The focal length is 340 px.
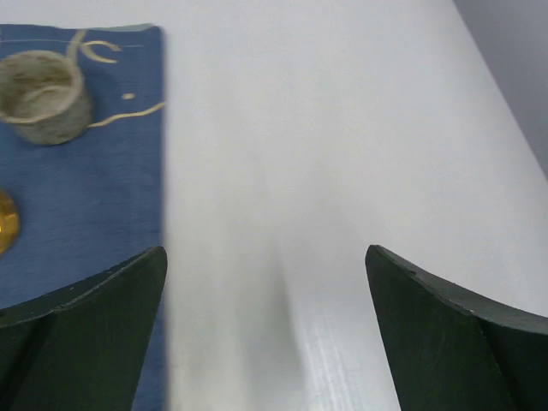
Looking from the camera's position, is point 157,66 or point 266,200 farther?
point 157,66

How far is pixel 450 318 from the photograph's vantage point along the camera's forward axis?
82 mm

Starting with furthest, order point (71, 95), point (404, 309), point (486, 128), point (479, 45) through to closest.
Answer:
point (479, 45)
point (486, 128)
point (71, 95)
point (404, 309)

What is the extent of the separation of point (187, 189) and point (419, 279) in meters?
0.214

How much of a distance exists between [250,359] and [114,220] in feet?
0.482

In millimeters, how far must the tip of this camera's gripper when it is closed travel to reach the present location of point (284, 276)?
116

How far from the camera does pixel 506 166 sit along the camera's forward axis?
319mm

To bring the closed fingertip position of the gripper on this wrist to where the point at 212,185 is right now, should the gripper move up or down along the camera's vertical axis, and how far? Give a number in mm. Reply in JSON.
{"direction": "up", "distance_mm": 39}

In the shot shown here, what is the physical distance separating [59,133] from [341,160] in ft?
0.784

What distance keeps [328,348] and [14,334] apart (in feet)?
0.702

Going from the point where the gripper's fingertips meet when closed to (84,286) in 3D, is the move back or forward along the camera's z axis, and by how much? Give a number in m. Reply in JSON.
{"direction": "back", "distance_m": 0.052}

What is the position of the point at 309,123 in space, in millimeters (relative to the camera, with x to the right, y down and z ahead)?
(34, -80, 316)

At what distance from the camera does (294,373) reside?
0.234m

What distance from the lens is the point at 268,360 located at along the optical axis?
0.236 metres

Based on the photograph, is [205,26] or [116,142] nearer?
[116,142]

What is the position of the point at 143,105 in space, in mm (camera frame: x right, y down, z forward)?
(-119, -93, 303)

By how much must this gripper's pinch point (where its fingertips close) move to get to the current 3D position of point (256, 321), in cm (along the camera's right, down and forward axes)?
(-0.9, 6.3, 9.6)

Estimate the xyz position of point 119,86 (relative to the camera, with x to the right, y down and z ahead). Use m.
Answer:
(-0.143, -0.113, 0.307)

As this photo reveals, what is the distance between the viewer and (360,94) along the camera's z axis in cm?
33.6

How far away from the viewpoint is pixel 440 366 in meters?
0.087

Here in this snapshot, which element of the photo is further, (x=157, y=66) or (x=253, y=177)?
(x=157, y=66)

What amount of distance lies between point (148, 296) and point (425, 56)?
1.245 ft

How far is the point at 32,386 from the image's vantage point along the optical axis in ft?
0.218

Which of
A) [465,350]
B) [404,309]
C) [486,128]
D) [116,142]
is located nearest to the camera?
[465,350]

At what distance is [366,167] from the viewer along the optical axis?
0.304 metres

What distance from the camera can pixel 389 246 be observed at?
27.7 centimetres

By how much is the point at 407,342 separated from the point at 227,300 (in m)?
0.163
